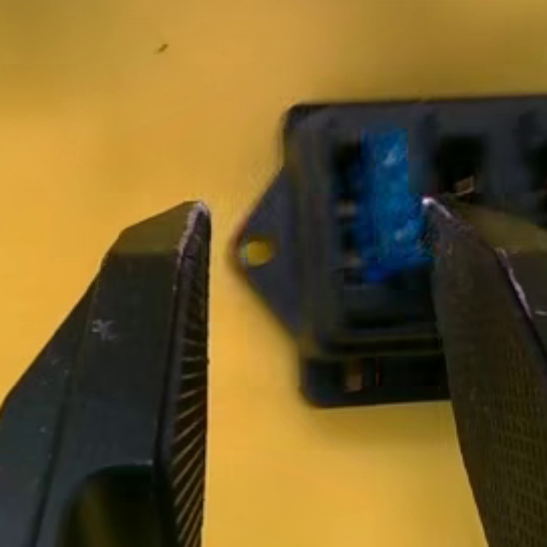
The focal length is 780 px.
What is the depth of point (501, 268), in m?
0.075
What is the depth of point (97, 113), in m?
0.141
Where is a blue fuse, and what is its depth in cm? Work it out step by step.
Position in the image: (393, 226)
Edges: (381, 131), (395, 271)
Apparent span = sqrt((395 - 381)^2 + (271 - 131)^2) = 141 px
Real span ≈ 2.1 cm
Depth = focal length * real span / apparent span = 780 * 2.1 / 141 = 11.6 cm
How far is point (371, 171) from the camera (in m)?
0.117
